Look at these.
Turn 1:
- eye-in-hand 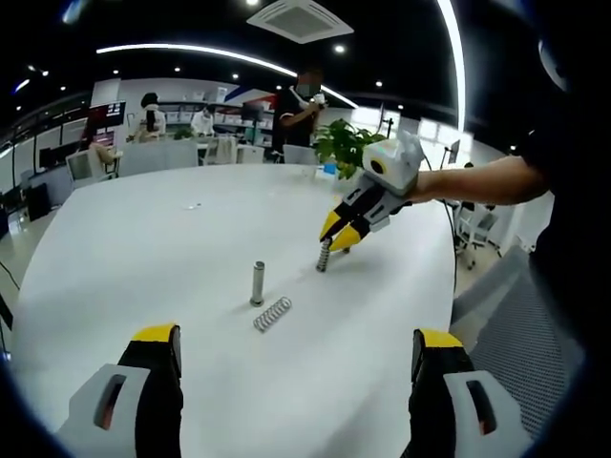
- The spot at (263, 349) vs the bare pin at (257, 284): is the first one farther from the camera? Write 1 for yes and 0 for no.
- 0
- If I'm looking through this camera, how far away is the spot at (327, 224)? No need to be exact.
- I'd estimate 300 mm.
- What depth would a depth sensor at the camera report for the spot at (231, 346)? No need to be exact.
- The camera is 169 mm from the spot at (231, 346).
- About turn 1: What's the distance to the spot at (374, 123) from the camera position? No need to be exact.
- It's 4678 mm away.
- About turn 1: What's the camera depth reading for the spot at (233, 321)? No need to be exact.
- Somewhere near 199 mm.
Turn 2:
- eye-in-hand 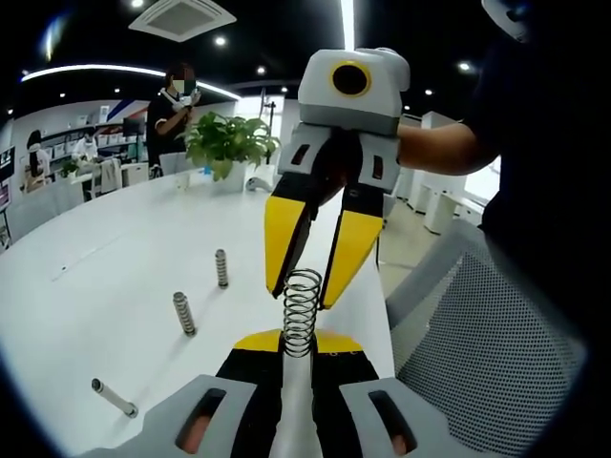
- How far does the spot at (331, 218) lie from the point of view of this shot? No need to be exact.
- Around 594 mm.
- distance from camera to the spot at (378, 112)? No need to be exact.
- Around 117 mm.
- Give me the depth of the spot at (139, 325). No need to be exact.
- About 166 mm from the camera.
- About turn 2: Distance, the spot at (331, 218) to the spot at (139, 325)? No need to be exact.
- roughly 537 mm
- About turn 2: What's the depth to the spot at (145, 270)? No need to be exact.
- Looks like 259 mm.
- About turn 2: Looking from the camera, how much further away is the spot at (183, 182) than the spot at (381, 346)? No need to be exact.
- 474 mm behind.
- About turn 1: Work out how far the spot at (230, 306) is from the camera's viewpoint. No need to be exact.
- That's 216 mm.
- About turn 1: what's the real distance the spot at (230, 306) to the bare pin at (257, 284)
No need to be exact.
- Estimated: 45 mm.
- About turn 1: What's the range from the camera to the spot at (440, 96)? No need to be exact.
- Its depth is about 2792 mm.
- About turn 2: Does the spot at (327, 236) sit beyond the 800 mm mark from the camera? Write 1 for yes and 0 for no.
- 0
